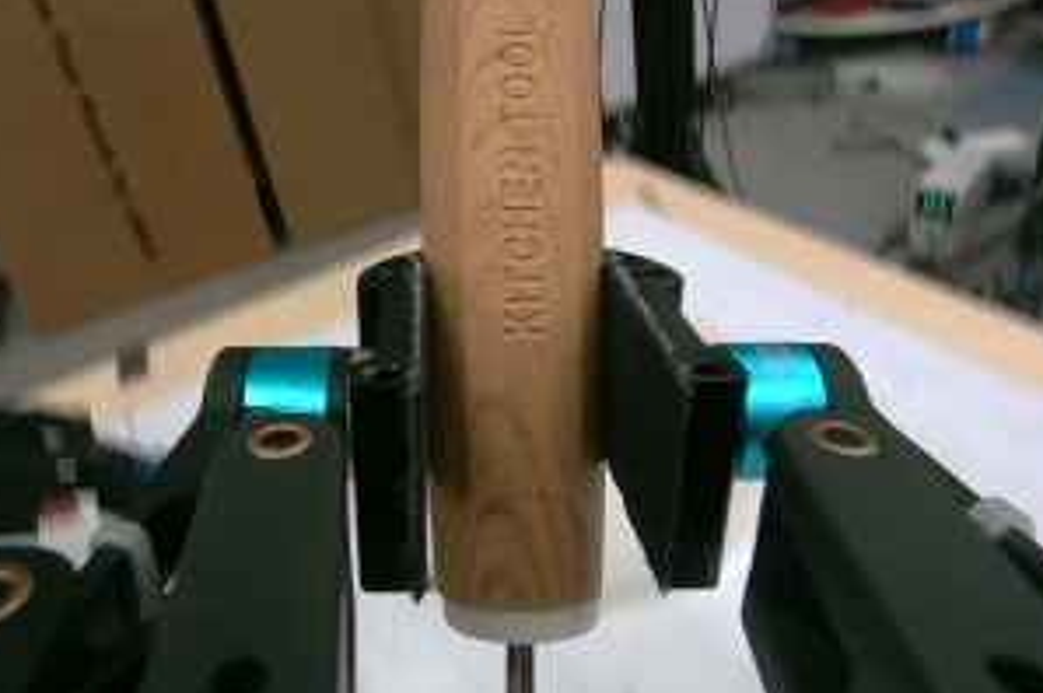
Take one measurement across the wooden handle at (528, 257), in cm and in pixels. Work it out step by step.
True size ≈ 1.9 cm
Endpoints: (428, 257), (600, 257)
Apparent size = 600 - 428 = 172 px
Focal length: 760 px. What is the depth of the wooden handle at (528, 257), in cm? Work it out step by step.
Distance from the camera = focal length · true size / apparent size = 760 · 1.9 / 172 = 8.4 cm
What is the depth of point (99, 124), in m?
1.784
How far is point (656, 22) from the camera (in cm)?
131.4
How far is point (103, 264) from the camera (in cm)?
193.1
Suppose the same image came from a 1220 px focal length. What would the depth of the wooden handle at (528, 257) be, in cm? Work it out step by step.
Distance from the camera = focal length · true size / apparent size = 1220 · 1.9 / 172 = 13.5 cm
